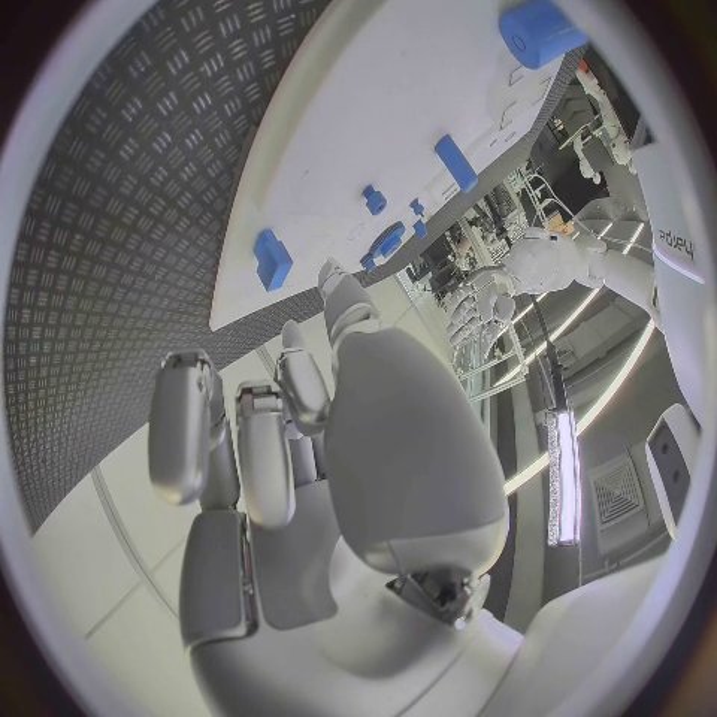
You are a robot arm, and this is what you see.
<question>Give the depth of the surface at (239, 178) relative to the camera.</question>
<answer>Approx. 75 millimeters.</answer>
<question>how far away is the surface at (245, 148) from the camera in this shot</question>
<answer>Approx. 64 millimeters.</answer>
<question>I want to know how far the surface at (413, 150) is from the surface at (184, 230).</question>
<answer>Approx. 149 millimeters.</answer>
<question>What's the distance to the surface at (413, 150) from the camera position?</question>
<answer>Approx. 110 millimeters.</answer>
<question>What is the distance between the camera and the surface at (308, 289)?</question>
<answer>Approx. 263 millimeters.</answer>
